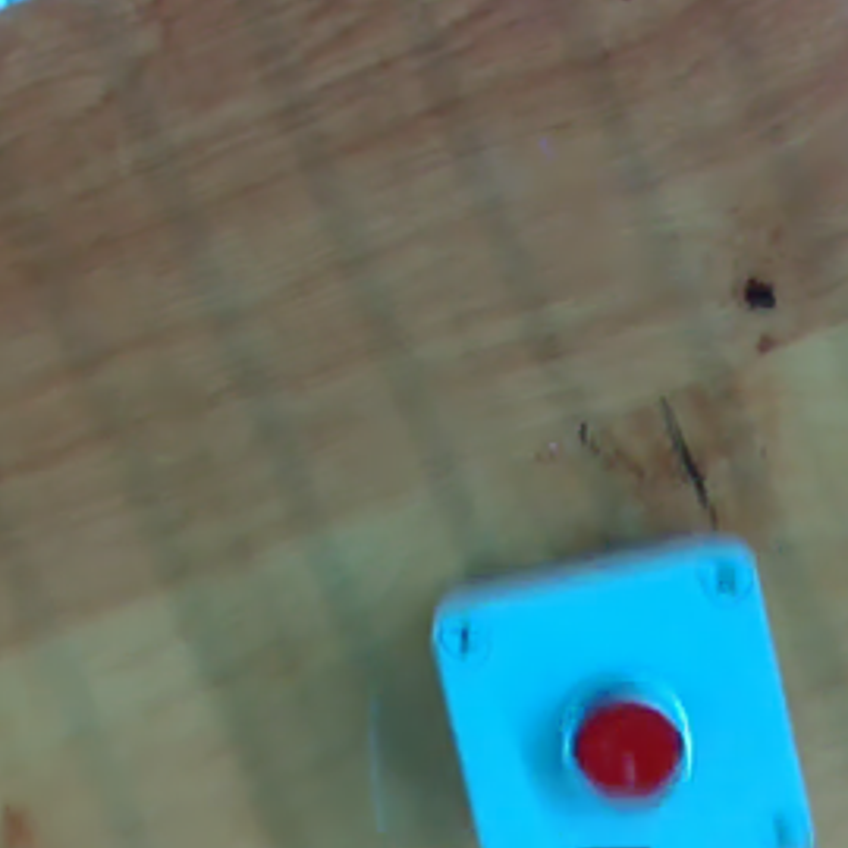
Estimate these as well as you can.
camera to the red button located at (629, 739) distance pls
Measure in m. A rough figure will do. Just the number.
0.31
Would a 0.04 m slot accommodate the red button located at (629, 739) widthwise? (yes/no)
yes
